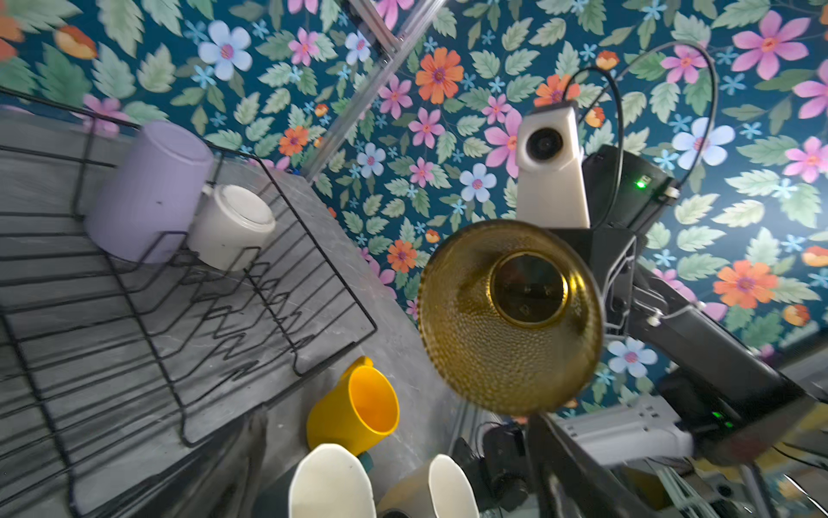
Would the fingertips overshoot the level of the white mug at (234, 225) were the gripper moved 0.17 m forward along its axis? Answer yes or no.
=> no
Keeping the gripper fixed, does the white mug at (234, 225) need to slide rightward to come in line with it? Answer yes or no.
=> yes
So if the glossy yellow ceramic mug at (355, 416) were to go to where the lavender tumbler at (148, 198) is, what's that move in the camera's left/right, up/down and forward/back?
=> 0.200 m left / 0.216 m up / 0.030 m back
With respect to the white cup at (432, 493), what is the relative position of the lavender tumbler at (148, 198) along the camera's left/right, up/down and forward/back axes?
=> 0.286 m left / 0.299 m up / 0.035 m back
